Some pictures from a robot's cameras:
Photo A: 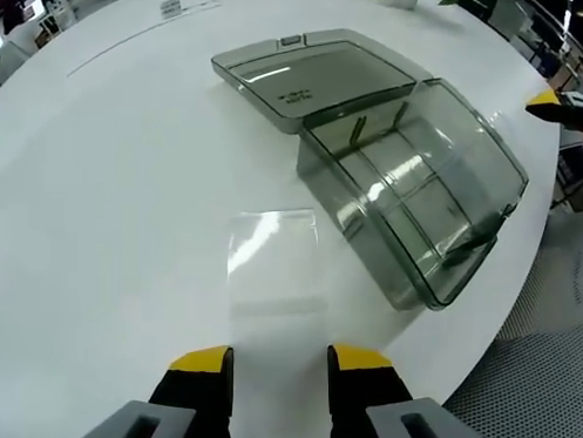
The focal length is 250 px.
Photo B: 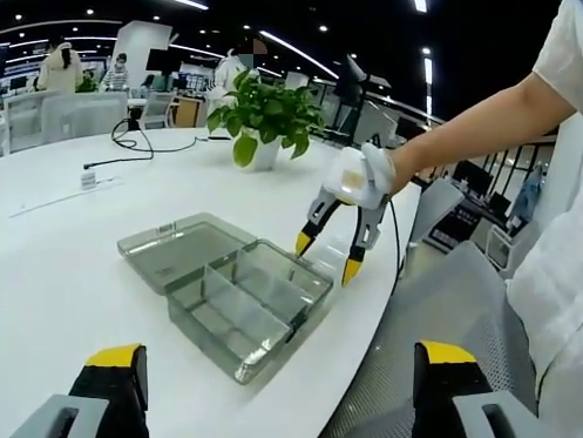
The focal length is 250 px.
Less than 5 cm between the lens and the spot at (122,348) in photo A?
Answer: No.
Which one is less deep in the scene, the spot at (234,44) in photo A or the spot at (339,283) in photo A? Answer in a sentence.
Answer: The spot at (339,283) in photo A is nearer the lens.
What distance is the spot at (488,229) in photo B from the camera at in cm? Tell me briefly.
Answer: 214.5 cm or so.
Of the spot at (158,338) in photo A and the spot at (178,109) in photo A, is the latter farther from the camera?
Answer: Yes.
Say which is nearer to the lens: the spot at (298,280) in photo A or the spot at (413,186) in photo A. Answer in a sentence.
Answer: I'd say the spot at (298,280) in photo A.
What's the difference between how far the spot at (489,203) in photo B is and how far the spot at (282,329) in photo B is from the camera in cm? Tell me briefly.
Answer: Looks like 232.8 cm.
